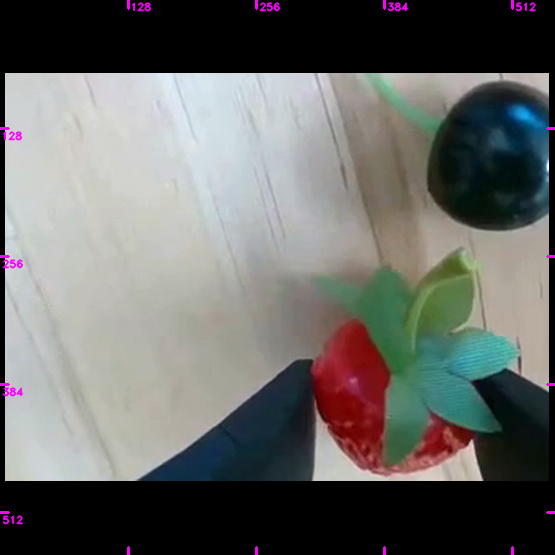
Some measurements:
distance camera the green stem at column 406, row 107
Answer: The green stem at column 406, row 107 sits 0.096 m from the camera.
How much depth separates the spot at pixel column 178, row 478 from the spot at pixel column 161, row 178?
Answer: The spot at pixel column 161, row 178 is more remote from the camera than the spot at pixel column 178, row 478 by 0.048 m.
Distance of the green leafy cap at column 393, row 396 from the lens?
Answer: The photo places the green leafy cap at column 393, row 396 at a depth of 0.087 m.
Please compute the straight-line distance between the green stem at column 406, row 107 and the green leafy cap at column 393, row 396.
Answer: Going straight from the green stem at column 406, row 107 to the green leafy cap at column 393, row 396 covers 0.053 m.
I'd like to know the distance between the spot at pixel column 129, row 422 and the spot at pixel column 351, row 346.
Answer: distance from the spot at pixel column 129, row 422 to the spot at pixel column 351, row 346 is roughly 0.061 m
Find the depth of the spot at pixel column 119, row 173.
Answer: The estimated depth of the spot at pixel column 119, row 173 from the camera is 0.112 m.
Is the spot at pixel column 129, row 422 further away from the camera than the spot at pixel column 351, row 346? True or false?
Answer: true
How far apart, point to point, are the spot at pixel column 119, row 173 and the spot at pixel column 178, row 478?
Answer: A straight line from the spot at pixel column 119, row 173 to the spot at pixel column 178, row 478 would be 0.070 m long.
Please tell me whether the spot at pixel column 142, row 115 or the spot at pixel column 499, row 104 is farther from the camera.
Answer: Of the spot at pixel column 142, row 115 and the spot at pixel column 499, row 104, the one farther from the camera is the spot at pixel column 142, row 115.
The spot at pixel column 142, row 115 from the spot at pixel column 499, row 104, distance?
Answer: In the real scene, the spot at pixel column 142, row 115 and the spot at pixel column 499, row 104 are separated by 0.067 m, point to point.
